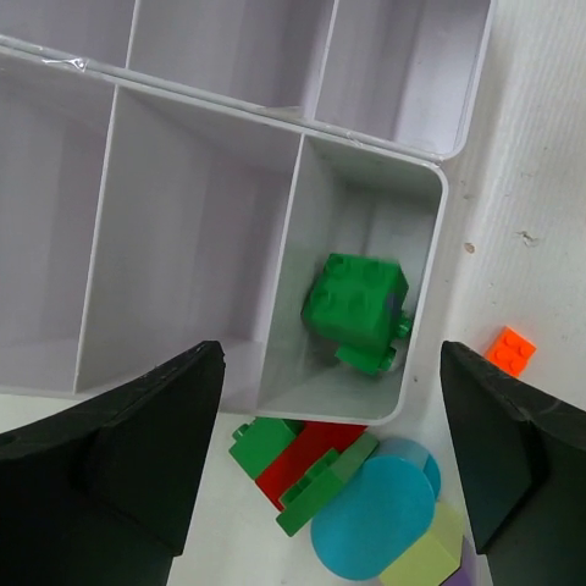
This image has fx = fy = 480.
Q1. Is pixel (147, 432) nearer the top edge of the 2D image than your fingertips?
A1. no

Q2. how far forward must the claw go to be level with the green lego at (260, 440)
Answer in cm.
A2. 0.8

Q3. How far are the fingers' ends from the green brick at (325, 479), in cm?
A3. 6.3

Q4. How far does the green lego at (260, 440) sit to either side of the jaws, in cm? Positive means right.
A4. -3.4

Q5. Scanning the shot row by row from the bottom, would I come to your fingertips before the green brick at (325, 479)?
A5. no

